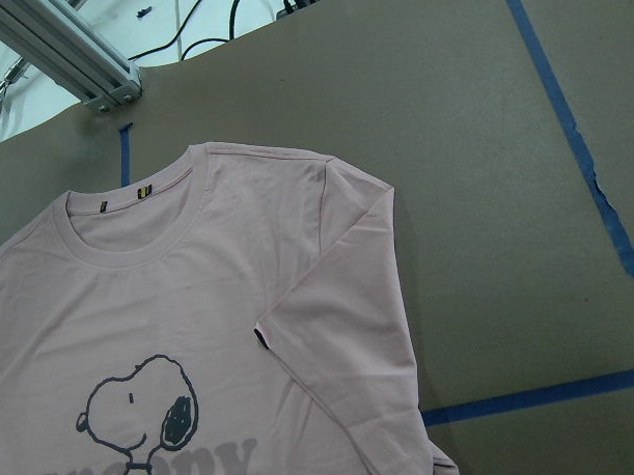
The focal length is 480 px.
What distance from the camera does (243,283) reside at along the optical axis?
40.8cm

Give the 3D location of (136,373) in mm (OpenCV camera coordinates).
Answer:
(-155, 117, 414)

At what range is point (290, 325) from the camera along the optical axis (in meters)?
0.375

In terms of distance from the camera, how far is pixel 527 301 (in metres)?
0.327

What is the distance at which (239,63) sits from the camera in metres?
0.495

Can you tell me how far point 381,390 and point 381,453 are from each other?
0.040 m

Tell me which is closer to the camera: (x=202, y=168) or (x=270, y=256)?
(x=270, y=256)

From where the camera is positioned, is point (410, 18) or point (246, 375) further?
point (410, 18)

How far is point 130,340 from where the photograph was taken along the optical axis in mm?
428

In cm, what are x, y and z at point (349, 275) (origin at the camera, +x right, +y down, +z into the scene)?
(2.5, 2.9, 37.3)

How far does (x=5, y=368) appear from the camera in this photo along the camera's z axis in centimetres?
46.7

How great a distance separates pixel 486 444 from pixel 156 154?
396 mm

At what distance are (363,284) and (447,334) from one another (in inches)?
2.79

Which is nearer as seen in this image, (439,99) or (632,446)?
(632,446)

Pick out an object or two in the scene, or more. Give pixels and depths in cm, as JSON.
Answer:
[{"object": "aluminium frame post", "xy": [69, 49], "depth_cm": 44.9}]

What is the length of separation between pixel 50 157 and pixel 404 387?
0.468 m

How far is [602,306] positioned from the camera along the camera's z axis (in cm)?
31.1

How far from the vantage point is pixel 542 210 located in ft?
1.128
